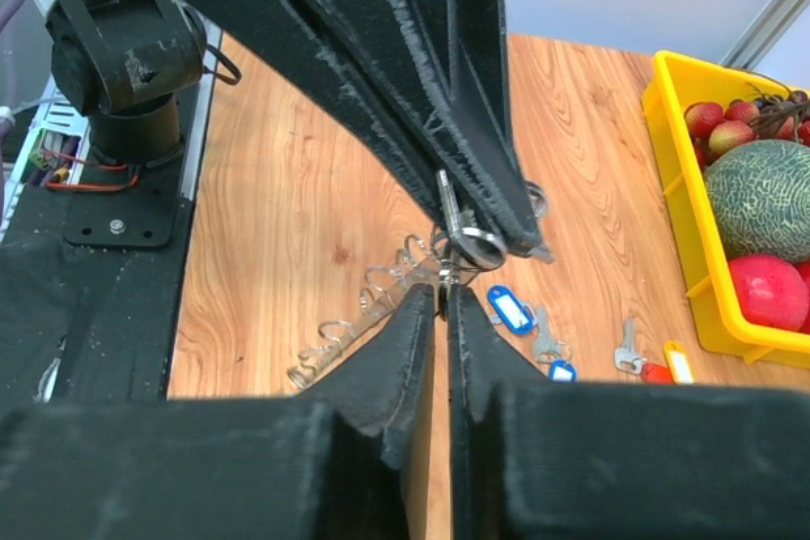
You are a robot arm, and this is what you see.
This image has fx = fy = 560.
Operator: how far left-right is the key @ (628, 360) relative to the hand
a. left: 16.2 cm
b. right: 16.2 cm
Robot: b.
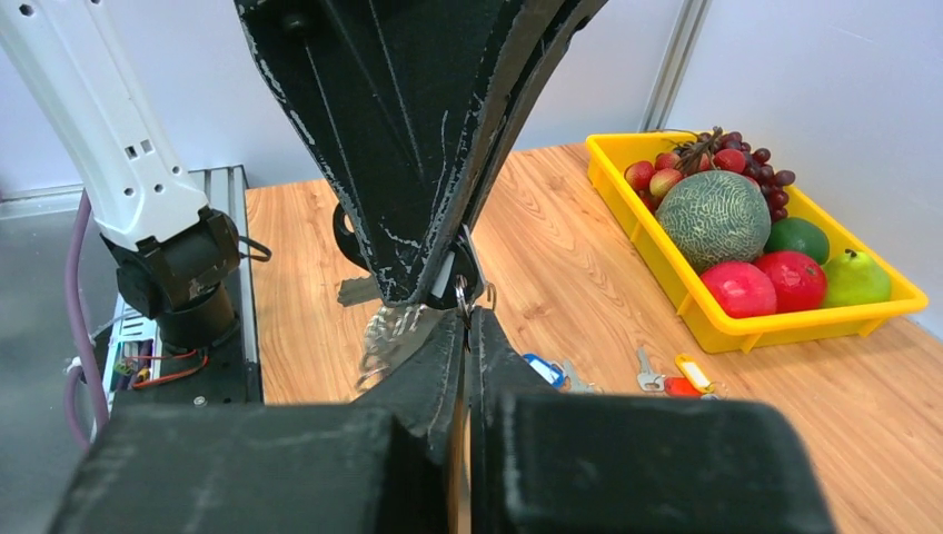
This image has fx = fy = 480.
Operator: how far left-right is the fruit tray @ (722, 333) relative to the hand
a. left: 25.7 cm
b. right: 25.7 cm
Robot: b.
